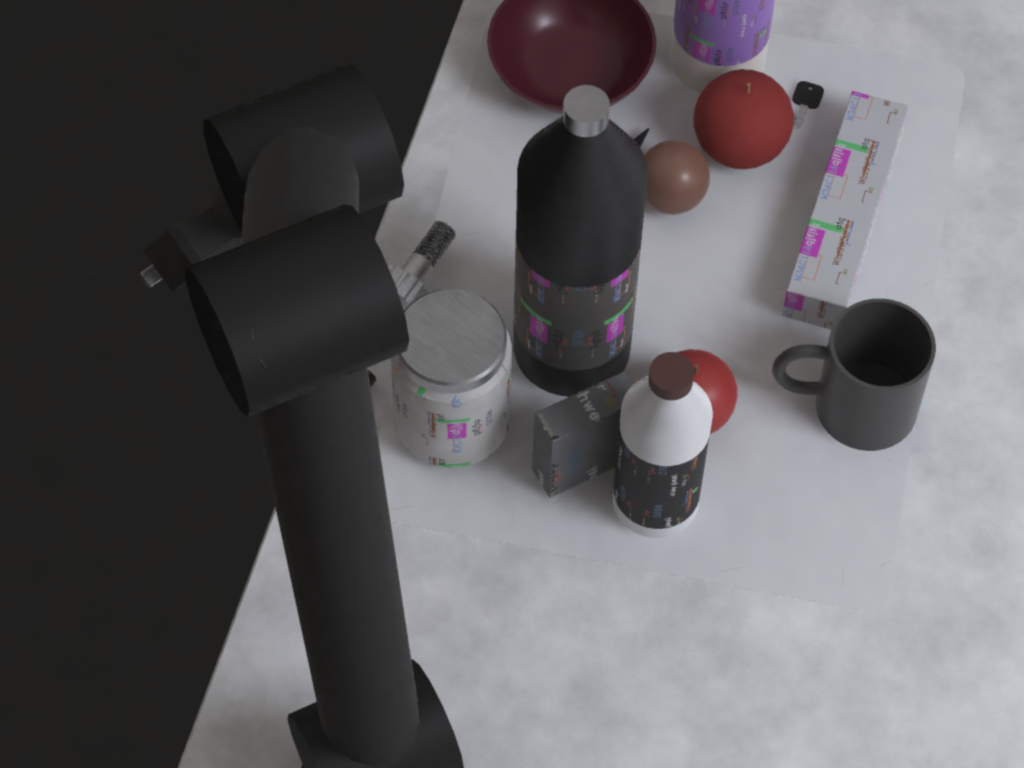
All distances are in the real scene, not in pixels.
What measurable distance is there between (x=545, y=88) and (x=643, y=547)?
40.5cm

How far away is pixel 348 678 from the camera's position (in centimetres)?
162.6

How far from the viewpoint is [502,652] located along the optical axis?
1.899 meters

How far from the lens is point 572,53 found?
2.148m

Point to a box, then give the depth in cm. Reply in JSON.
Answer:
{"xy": [845, 210], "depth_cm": 203.8}

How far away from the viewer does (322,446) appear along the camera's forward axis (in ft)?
4.687

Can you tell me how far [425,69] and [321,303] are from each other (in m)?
1.592

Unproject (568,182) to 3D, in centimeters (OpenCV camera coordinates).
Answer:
(3.7, -13.3, 178.1)

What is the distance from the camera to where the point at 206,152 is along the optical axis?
2853 millimetres

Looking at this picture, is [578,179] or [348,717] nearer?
[348,717]

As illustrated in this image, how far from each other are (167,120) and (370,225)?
0.255m

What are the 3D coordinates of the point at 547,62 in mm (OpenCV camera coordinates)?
(28, -255, 2144)

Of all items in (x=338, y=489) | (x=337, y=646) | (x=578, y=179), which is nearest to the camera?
(x=338, y=489)

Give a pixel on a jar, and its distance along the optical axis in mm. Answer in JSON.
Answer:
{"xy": [452, 379], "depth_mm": 1865}

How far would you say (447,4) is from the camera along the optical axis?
295.2cm

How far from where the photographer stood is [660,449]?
182.9 cm

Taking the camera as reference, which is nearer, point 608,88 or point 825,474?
point 825,474

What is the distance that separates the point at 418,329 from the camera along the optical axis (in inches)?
74.17

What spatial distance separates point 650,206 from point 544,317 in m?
0.190
